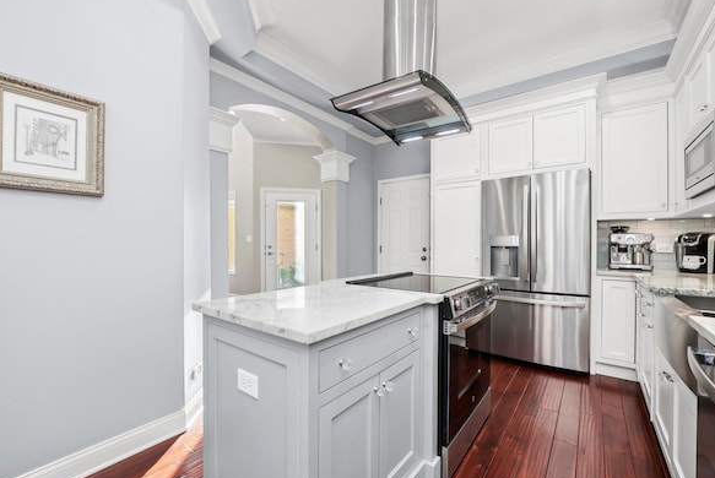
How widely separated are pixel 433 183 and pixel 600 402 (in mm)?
2519

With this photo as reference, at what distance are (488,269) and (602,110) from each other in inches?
71.7

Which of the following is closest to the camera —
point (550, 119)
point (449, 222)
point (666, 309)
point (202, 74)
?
point (666, 309)

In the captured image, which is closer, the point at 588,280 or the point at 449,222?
the point at 588,280

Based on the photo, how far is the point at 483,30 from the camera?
276cm

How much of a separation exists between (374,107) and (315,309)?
49.5 inches

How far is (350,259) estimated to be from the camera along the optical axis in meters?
4.67

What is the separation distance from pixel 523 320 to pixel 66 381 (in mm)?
3304

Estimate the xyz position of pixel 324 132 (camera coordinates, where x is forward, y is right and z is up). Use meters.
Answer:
(4.19, -0.41, 1.34)

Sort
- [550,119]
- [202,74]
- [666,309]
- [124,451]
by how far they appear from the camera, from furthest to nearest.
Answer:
[550,119] > [202,74] > [124,451] > [666,309]

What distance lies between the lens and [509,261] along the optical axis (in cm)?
313

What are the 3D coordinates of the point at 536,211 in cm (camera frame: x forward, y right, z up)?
(296, 167, 25)

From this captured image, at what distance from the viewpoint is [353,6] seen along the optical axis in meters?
2.58

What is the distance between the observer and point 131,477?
1661 mm

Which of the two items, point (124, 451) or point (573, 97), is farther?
point (573, 97)

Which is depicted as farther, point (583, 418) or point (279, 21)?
point (279, 21)

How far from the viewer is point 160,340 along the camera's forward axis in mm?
1965

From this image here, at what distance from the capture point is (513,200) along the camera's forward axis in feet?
10.2

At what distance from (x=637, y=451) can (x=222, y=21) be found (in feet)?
12.5

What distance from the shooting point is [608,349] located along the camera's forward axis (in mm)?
2744

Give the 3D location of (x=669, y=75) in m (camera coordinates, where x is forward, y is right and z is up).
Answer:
(2.67, 2.63, 1.38)

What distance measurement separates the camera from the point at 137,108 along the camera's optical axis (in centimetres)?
191

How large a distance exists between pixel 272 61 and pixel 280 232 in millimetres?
3709
